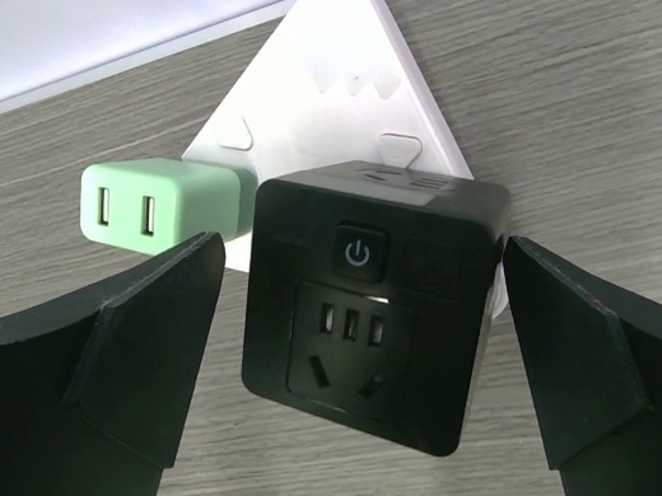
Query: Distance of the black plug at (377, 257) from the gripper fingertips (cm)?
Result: 3.8 cm.
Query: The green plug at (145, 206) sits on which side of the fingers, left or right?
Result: Left.
